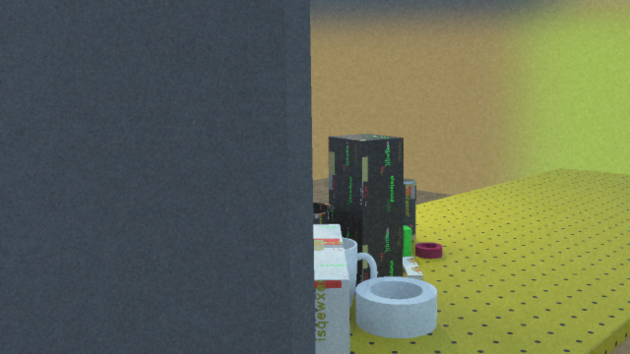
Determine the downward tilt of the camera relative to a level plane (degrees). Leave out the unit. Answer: 9
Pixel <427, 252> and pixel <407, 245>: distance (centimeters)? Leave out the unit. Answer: 4.2
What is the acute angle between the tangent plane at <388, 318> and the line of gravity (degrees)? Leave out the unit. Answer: 0
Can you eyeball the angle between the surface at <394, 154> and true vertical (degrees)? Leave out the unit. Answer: 0
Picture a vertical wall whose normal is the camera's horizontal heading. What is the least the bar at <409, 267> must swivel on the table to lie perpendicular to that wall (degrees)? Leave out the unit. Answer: 1
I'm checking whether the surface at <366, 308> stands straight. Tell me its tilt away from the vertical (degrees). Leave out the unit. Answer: 0
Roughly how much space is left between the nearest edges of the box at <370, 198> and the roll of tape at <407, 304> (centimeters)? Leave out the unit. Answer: 7.0
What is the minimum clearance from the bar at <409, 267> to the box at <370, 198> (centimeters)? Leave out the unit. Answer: 2.1
